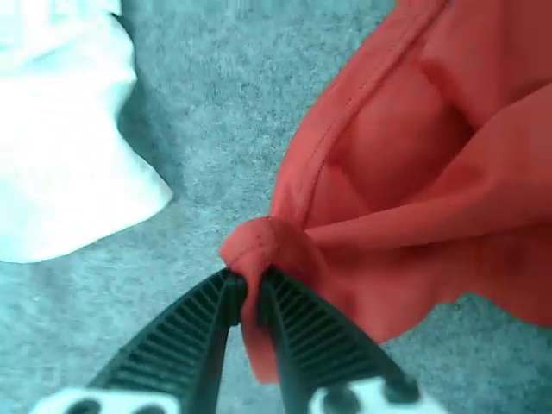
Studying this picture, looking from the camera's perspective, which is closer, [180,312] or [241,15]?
[180,312]

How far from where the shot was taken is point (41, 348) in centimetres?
22.3

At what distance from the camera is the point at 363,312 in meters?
0.153

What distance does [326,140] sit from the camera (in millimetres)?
166

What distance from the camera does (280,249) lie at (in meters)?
0.132

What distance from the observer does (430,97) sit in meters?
0.162

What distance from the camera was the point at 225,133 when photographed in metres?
0.199

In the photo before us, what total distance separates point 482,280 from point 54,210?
0.676ft

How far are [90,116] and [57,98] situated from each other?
2.0cm

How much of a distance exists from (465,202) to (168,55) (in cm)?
15.8

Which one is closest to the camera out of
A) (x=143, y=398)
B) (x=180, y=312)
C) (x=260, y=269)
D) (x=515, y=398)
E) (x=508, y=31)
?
(x=143, y=398)

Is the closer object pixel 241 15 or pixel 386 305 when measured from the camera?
pixel 386 305

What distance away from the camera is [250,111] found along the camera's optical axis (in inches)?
7.73

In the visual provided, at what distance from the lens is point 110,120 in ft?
0.597

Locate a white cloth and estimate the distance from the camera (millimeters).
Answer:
(60,138), 184 millimeters

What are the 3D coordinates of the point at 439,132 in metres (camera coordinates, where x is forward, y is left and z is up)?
(0.161, -0.068, 0.031)

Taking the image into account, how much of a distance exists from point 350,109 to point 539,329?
0.439ft

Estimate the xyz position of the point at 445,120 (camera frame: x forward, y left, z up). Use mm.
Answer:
(161, -70, 36)

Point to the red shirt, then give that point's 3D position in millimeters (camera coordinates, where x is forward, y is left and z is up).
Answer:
(414,181), at (163, -59, 11)
